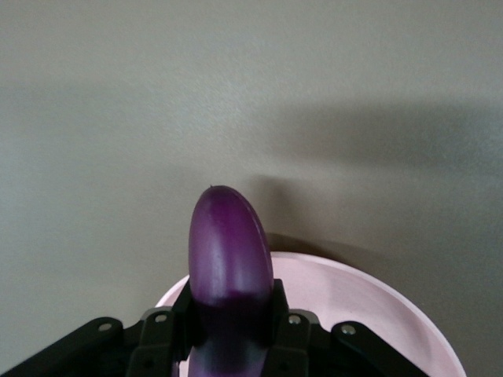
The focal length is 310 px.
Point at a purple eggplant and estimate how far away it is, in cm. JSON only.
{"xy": [229, 255], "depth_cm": 11.9}
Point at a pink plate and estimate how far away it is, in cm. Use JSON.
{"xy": [328, 288], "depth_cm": 17.9}
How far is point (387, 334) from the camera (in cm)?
17.6
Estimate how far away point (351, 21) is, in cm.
16.0
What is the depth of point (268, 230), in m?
0.19
